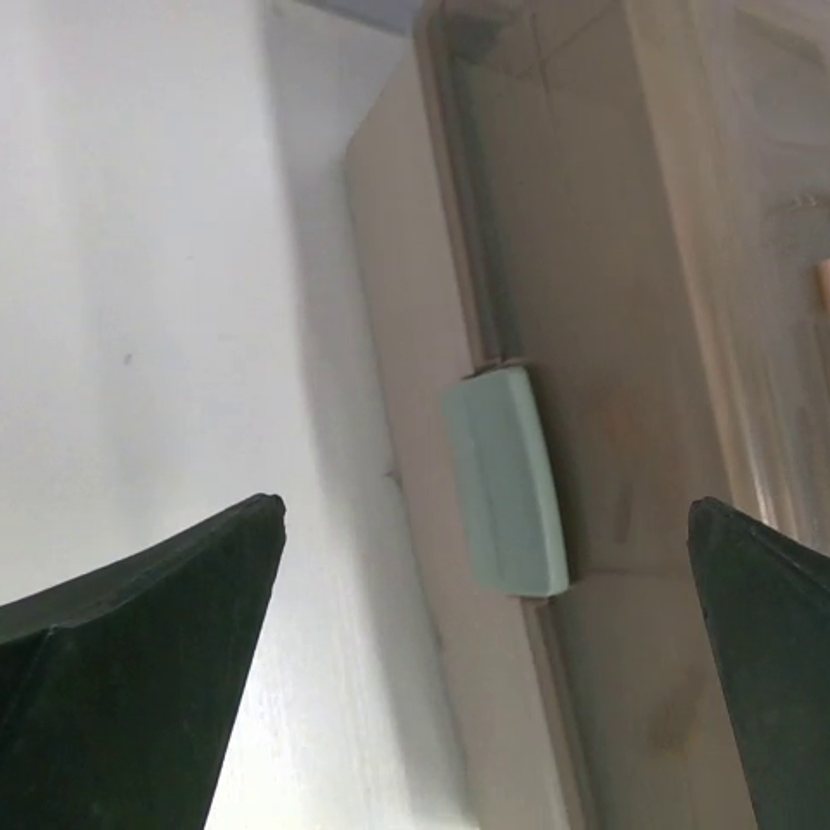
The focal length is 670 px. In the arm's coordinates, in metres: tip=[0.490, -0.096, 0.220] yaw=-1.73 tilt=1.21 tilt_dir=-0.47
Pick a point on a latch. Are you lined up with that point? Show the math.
Latch: at (507, 485)
Spot straight below the gripper: (206, 544)
Gap right in the picture ≈ 0.082 m
Gap up in the picture ≈ 0.021 m
Picture right, in the arm's axes = (cos(yaw), sin(yaw)) = (cos(-1.73), sin(-1.73)) = (-0.159, -0.987)
Picture up, in the arm's axes = (-sin(yaw), cos(yaw)) = (0.987, -0.159)
Move = gap right · picture right + gap up · picture up = 0.082 · (-0.159, -0.987) + 0.021 · (0.987, -0.159) = (0.008, -0.084) m
Target = tip + move = (0.490, -0.096) + (0.008, -0.084) = (0.498, -0.180) m
Distance to move = √(0.008² + (-0.084)²) = 0.084 m
Lined up (within 0.02 m)? 0.084 ≥ 0.02, so no
